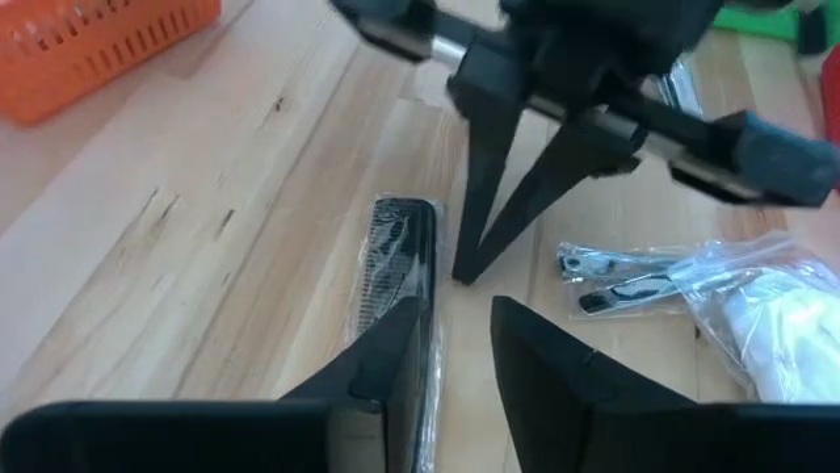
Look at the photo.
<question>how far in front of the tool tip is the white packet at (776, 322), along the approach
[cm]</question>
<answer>5.1 centimetres.</answer>
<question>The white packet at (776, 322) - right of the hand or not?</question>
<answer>Yes.</answer>
